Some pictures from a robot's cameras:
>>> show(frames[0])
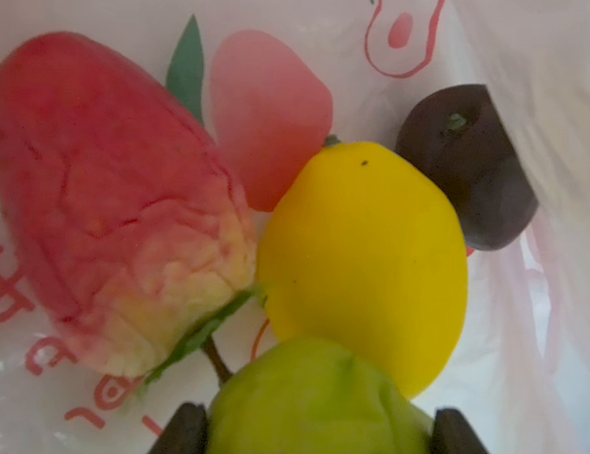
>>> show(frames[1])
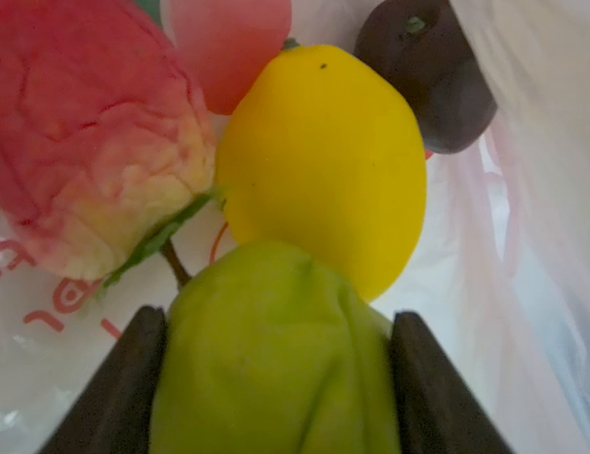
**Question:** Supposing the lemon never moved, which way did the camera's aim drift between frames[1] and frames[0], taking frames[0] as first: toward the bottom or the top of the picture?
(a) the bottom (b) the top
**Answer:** (a)

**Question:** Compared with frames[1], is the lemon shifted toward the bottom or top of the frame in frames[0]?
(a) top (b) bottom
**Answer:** (b)

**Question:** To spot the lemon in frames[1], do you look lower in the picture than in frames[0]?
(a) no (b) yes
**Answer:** (a)

